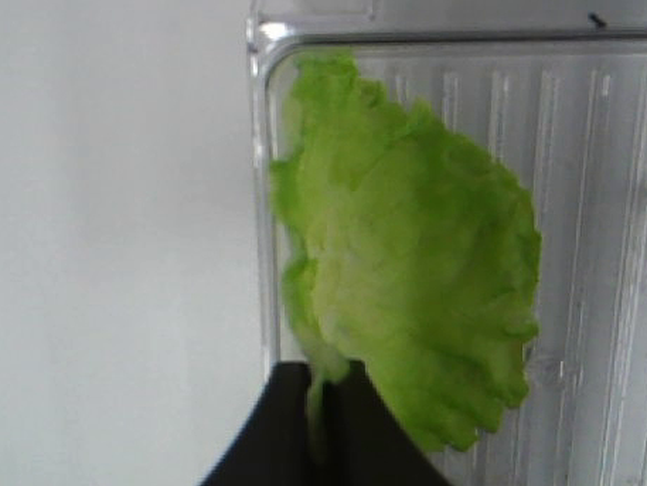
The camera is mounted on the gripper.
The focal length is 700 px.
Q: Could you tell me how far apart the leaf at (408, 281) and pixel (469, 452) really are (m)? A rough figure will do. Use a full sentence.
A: The leaf at (408, 281) and pixel (469, 452) sit about 0.06 metres from each other.
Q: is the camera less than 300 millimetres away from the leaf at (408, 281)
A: yes
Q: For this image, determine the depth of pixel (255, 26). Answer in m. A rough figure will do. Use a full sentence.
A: In this image, the depth of pixel (255, 26) is roughly 0.16 metres.
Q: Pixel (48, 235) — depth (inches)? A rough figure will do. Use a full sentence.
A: The distance from the camera to pixel (48, 235) is 7 inches.
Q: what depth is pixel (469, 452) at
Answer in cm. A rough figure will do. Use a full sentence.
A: From the lens, pixel (469, 452) is about 19 centimetres away.
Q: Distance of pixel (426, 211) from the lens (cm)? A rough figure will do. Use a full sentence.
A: The distance between the lens and pixel (426, 211) is 16 centimetres.
